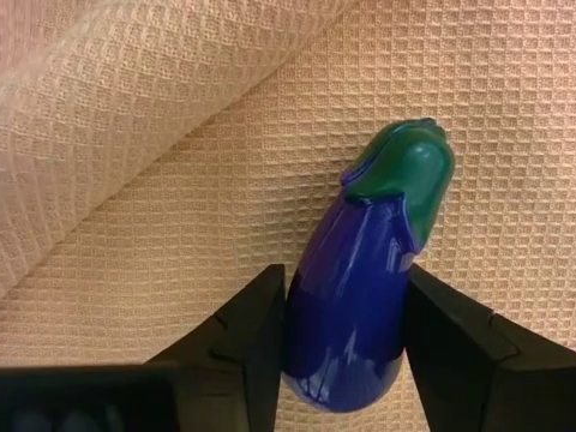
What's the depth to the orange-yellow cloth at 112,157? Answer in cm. 9.4cm
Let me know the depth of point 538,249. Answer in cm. 11.4cm
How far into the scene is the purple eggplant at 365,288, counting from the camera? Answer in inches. 3.3in
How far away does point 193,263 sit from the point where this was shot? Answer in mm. 118mm
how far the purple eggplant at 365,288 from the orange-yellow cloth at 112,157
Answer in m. 0.066m
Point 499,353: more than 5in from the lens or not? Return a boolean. false
